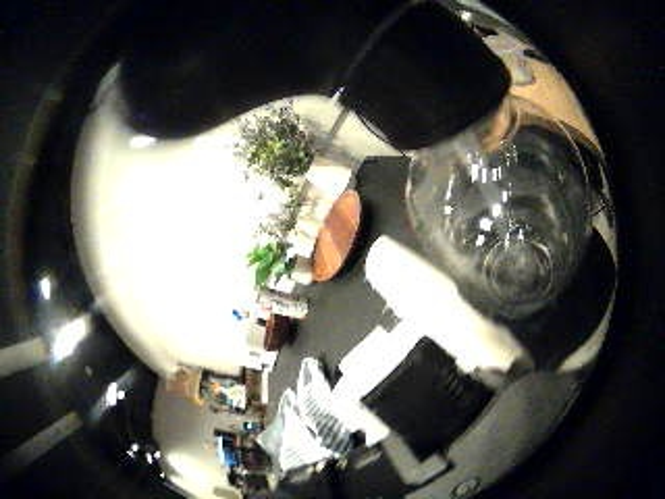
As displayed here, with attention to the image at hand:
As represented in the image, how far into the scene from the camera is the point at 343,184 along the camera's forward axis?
0.47 meters

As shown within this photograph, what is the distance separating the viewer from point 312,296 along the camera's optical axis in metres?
0.51

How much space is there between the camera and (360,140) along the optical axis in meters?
0.54

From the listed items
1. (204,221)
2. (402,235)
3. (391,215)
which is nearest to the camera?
(402,235)

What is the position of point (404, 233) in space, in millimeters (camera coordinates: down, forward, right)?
(-22, 245, 121)

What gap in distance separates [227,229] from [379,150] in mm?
743

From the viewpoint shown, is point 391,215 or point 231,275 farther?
point 231,275

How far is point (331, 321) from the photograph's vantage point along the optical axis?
1.150ft

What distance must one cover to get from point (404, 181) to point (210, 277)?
3.240ft

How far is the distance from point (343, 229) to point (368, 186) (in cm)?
16.0

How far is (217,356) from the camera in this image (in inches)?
46.94

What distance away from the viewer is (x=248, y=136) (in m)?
0.34

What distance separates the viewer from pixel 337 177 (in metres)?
0.46

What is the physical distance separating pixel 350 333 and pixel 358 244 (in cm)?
19.7

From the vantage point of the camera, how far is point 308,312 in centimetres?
49.3

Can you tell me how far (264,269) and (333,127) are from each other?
0.56 meters

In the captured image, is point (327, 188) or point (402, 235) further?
point (327, 188)

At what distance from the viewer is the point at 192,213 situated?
56.1cm

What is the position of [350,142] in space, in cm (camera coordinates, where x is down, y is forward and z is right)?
(-40.7, 53.8, 7.3)

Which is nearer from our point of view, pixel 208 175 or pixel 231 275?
pixel 208 175

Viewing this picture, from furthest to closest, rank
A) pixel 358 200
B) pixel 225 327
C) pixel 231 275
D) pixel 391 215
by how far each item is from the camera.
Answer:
pixel 225 327 → pixel 231 275 → pixel 358 200 → pixel 391 215

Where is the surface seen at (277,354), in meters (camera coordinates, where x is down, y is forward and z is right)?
(0.523, 0.645, -0.262)

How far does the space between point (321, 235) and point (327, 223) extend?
0.05 meters
